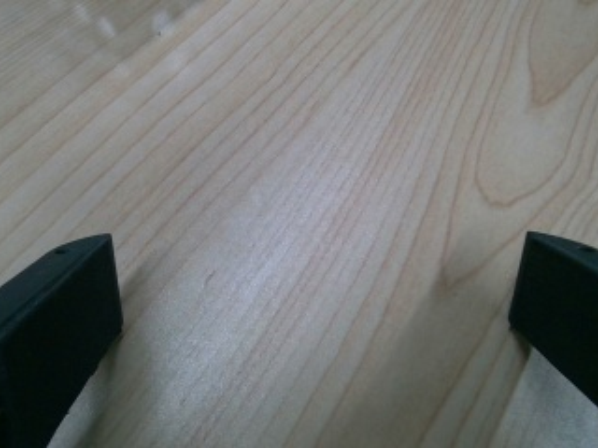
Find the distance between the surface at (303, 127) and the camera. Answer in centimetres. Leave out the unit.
12.3
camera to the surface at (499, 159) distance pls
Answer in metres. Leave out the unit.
0.121
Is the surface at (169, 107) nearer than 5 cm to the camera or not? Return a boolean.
false
